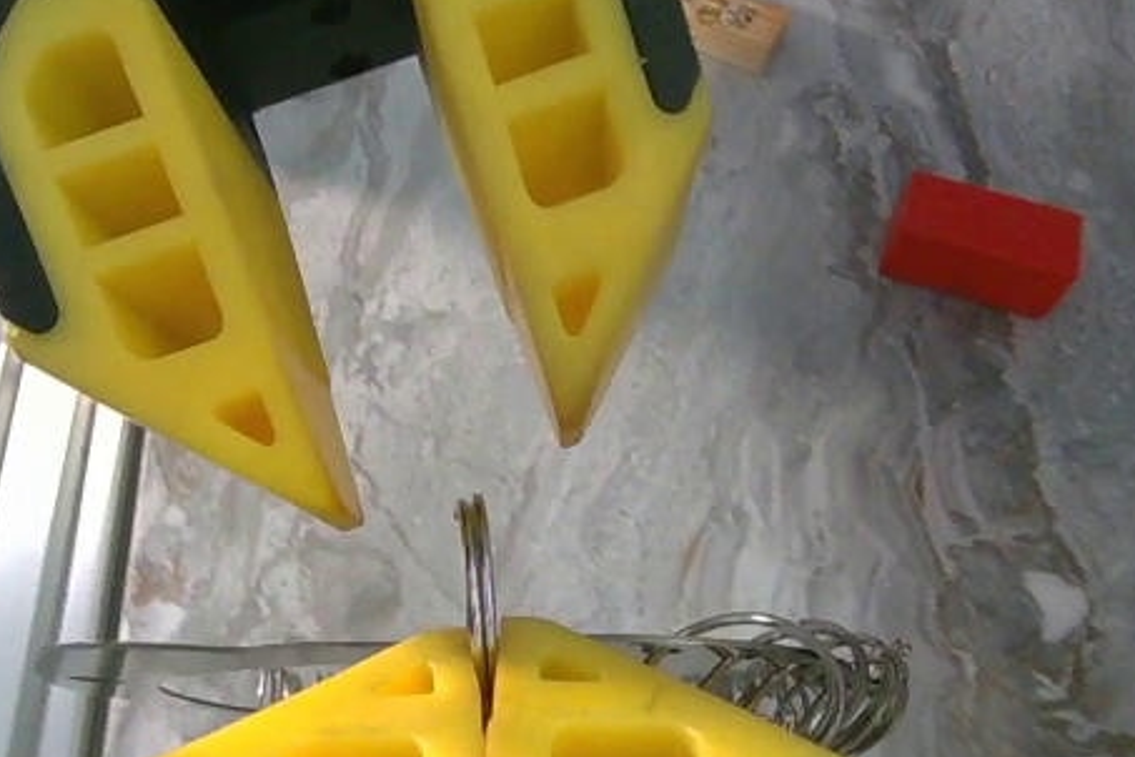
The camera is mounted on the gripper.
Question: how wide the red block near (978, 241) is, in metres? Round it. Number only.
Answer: 0.04

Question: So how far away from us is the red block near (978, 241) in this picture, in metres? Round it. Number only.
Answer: 0.34

